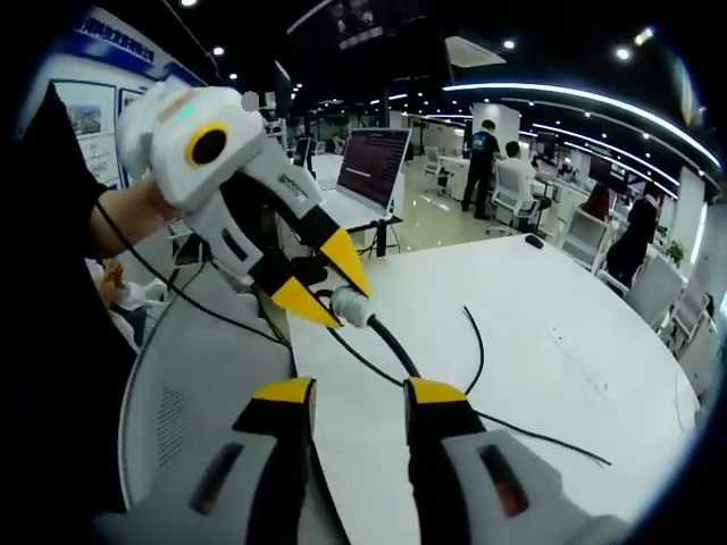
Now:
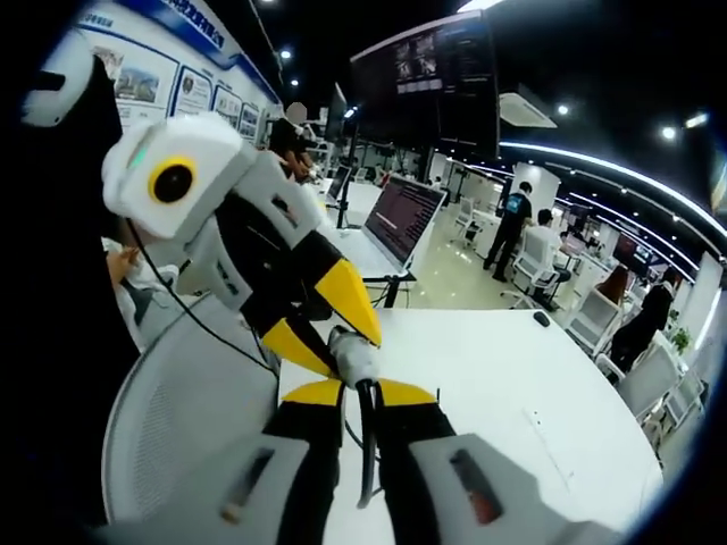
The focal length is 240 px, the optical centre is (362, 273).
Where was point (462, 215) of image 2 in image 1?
[430, 163]
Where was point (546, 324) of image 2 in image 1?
[540, 246]
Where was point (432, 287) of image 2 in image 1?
[417, 239]
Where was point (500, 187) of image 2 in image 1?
[461, 132]
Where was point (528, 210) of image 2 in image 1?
[495, 145]
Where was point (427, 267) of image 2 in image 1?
[408, 221]
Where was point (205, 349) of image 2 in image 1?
[206, 329]
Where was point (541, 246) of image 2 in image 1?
[515, 178]
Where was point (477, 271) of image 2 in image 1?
[458, 215]
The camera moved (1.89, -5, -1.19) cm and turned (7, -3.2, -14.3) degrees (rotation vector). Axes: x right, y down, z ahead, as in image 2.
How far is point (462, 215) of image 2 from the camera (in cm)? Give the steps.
Same point in image 1: (430, 163)
Lens distortion: too large to triangulate
Estimated depth ~ 428.2 cm
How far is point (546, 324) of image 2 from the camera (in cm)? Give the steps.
Same point in image 1: (540, 246)
Lens distortion: too large to triangulate
Estimated depth ~ 81.1 cm
